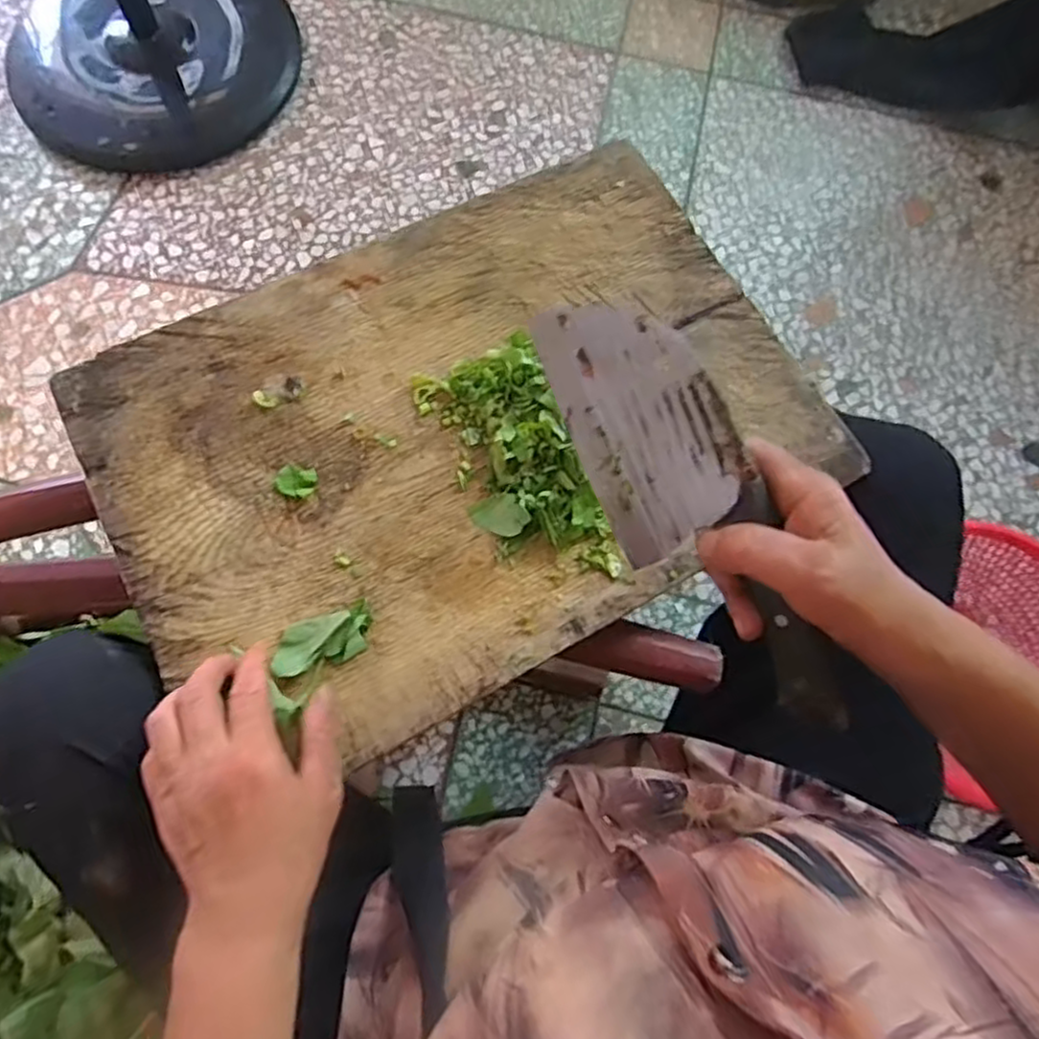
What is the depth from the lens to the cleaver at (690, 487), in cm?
37.6
